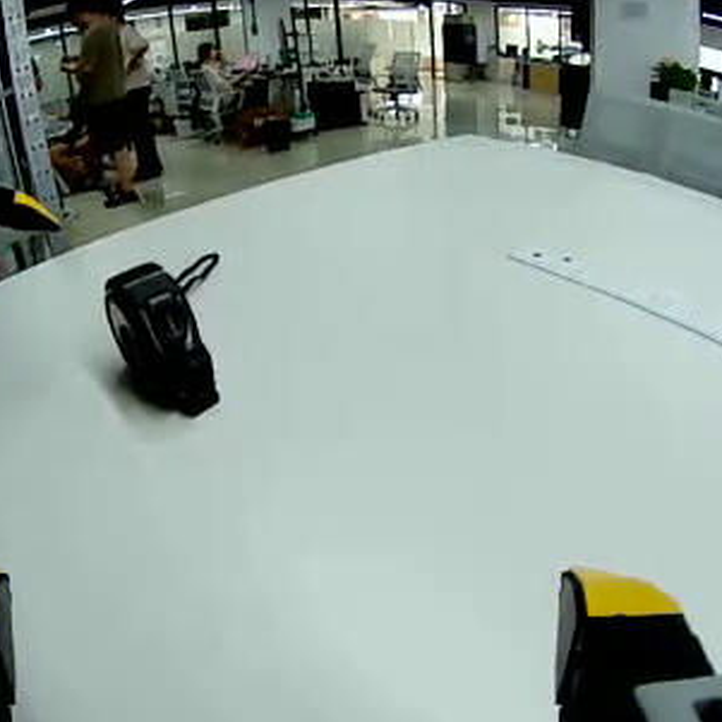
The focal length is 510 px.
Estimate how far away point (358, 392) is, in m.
0.339
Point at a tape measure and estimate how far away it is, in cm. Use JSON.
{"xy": [159, 332], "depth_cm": 31.8}
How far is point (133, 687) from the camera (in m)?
0.178
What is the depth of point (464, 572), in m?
0.215
